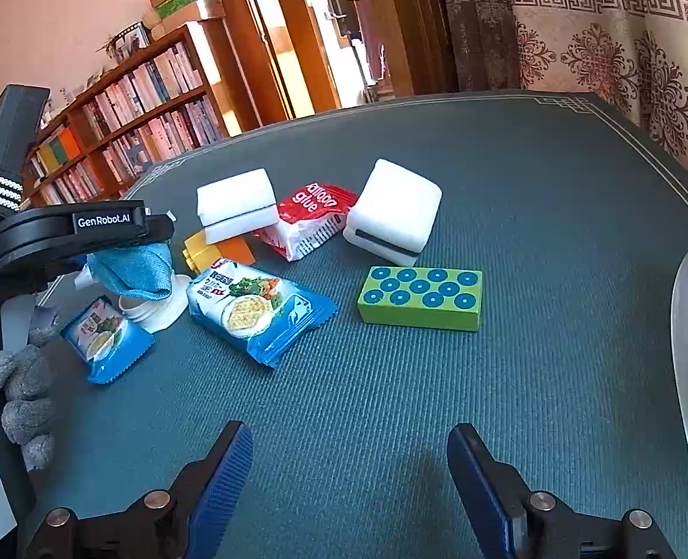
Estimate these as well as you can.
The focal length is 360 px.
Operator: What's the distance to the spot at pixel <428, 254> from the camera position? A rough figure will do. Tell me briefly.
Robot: Estimated at 22 cm.
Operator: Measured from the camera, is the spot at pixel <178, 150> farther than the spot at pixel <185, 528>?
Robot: Yes
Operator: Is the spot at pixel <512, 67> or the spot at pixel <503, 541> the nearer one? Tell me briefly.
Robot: Going with the spot at pixel <503, 541>.
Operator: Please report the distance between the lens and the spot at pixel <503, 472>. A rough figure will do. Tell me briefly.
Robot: 8 cm from the camera.
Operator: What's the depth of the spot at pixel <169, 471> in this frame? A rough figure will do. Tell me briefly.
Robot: The spot at pixel <169, 471> sits about 15 cm away.
